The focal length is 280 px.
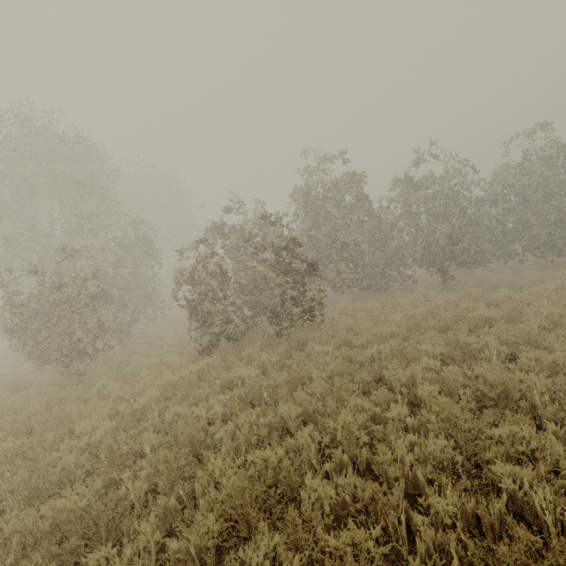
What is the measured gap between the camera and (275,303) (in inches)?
354

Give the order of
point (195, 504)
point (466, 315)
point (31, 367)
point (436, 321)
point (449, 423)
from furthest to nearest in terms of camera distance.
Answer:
1. point (31, 367)
2. point (466, 315)
3. point (436, 321)
4. point (449, 423)
5. point (195, 504)

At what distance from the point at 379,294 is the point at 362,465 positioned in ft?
35.8

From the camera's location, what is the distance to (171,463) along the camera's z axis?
432cm

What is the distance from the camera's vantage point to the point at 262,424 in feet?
17.5

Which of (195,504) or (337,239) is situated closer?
(195,504)

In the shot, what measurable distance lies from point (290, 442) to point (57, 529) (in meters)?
3.41

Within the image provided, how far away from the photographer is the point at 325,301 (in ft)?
51.5

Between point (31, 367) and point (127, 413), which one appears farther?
point (31, 367)

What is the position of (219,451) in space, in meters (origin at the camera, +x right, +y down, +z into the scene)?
(-1.09, 2.91, 4.88)

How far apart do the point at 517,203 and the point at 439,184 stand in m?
5.42

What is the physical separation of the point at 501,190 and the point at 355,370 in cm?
1411

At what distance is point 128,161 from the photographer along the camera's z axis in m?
27.9

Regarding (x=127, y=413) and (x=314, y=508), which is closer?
(x=314, y=508)

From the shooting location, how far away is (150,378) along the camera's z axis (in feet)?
25.5

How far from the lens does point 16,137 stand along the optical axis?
1282 centimetres

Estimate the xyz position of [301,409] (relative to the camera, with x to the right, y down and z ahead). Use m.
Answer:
(0.35, 2.43, 5.42)

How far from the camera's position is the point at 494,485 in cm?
361

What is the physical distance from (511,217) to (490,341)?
12.0 meters

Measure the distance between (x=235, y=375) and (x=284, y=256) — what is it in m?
3.62

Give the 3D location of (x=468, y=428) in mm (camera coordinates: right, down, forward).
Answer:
(2680, 2104, 4094)

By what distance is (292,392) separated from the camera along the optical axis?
258 inches

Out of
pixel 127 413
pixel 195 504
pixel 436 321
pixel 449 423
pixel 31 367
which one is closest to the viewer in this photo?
pixel 195 504
